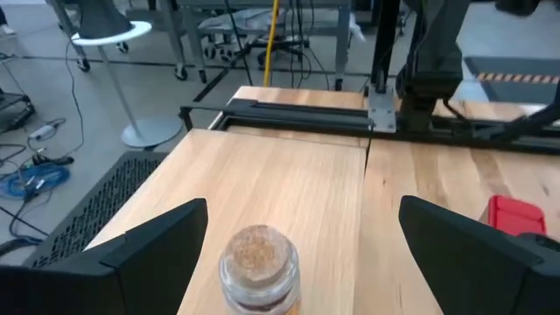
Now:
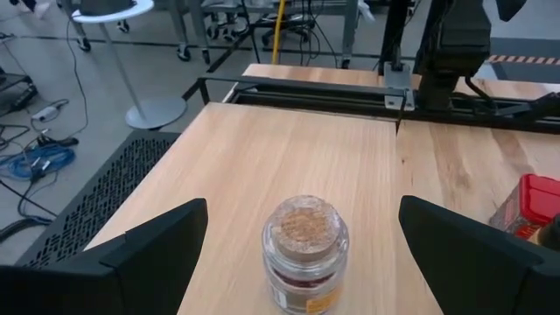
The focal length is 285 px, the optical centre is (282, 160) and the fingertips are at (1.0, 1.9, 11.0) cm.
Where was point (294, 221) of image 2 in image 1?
[246, 250]
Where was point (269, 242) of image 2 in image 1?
[224, 269]
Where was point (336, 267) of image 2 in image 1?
[284, 292]
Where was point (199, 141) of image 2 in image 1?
[181, 166]
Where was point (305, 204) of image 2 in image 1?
[259, 233]
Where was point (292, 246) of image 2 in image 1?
[243, 273]
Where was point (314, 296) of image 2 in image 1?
out of view
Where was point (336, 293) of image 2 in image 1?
out of view
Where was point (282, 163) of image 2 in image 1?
[256, 188]
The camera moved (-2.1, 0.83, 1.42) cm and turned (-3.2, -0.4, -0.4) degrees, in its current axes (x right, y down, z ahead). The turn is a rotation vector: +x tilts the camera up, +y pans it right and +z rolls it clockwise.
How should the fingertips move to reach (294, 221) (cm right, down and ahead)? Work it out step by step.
Same point in image 1: (246, 250)
Lens distortion: small
Corrected for the turn = (246, 250) rotated by (3.2, 0.4, 0.4) degrees = (248, 232)
Disparity in x = 248 - 294 = -46 px
Pixels from centre = 248 - 282 = -34 px
Depth = (focal length * move right - pixels from centre * move ahead) / disparity = (285 * (-2.1) - (-34) * 1.42) / (-46) = (-598.5 - (-48.28)) / (-46) = -550.22 / (-46) = 12.0 cm
Right of the camera = (x - centre x) * depth / focal length = (294 - 282) * 12.0 / 285 = 0.5 cm
Down from the camera = (y - centre y) * depth / focal length = (221 - 160) * 12.0 / 285 = 2.6 cm
From the fingertips = (right, down, depth) - fingertips = (0.5, 2.6, 12.0) - (1.0, 1.9, 11.0) = (-0.5, 0.7, 1.0) cm
Between the fingers? maybe
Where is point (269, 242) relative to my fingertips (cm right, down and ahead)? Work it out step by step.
Same point in image 1: (224, 269)
Lens distortion: small
Corrected for the turn = (224, 269) rotated by (3.2, 0.4, 0.4) degrees = (226, 251)
Disparity in x = 226 - 269 = -43 px
Pixels from centre = 226 - 282 = -56 px
Depth = (focal length * move right - pixels from centre * move ahead) / disparity = (285 * (-2.1) - (-56) * 1.42) / (-43) = (-598.5 - (-79.52)) / (-43) = -518.98 / (-43) = 12.1 cm
Right of the camera = (x - centre x) * depth / focal length = (269 - 282) * 12.1 / 285 = -0.6 cm
Down from the camera = (y - centre y) * depth / focal length = (242 - 160) * 12.1 / 285 = 3.5 cm
From the fingertips = (right, down, depth) - fingertips = (-0.6, 3.5, 12.1) - (1.0, 1.9, 11.0) = (-1.6, 1.6, 1.1) cm
Between the fingers? no
